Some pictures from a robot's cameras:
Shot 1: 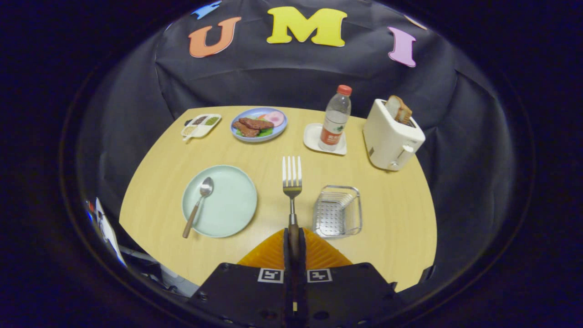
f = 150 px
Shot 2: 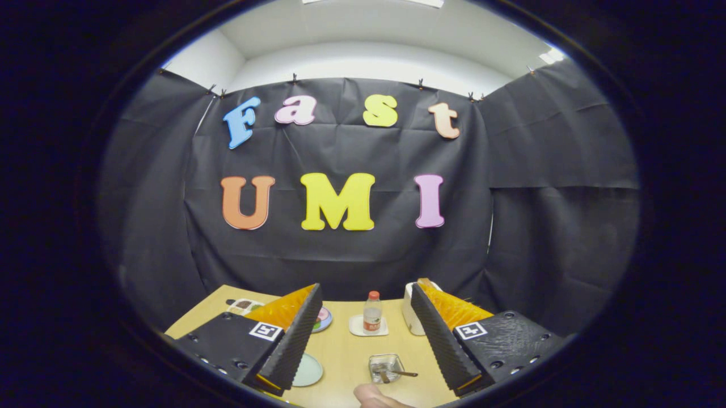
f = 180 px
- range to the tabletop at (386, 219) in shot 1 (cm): 30.9
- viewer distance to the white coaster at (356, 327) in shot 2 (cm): 53.7
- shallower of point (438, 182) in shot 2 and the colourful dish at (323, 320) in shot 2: colourful dish at (323, 320) in shot 2
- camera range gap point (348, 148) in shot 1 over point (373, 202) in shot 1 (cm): 12.1
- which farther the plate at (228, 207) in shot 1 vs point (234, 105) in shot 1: point (234, 105) in shot 1
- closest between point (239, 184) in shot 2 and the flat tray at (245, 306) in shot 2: flat tray at (245, 306) in shot 2
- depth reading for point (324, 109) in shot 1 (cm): 69.0
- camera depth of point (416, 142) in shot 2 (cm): 83.0
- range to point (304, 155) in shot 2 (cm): 76.3
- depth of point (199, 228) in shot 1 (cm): 25.8
